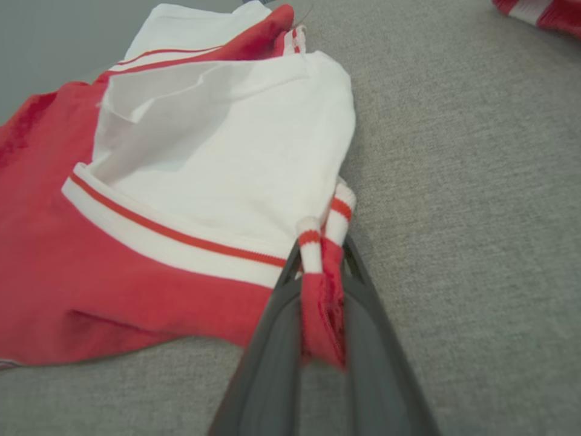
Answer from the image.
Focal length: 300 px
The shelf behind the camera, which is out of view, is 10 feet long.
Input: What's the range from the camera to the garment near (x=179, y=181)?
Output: 13.7 cm.
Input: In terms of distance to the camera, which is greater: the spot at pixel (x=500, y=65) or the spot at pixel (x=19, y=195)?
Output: The spot at pixel (x=19, y=195).
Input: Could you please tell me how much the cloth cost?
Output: I'm sorry, but I can't tell the cloth's price from the photo.
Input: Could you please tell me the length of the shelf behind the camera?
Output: The shelf behind the camera is 10 feet long.
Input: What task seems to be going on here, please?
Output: Gripping or moving fabric
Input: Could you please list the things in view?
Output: Red and white fabric, gripper fingers, grey surface
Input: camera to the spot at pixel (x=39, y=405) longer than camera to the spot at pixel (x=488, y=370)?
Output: Yes.
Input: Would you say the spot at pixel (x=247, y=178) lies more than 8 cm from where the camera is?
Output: Yes.
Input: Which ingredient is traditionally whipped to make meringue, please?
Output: Egg whites, with sugar
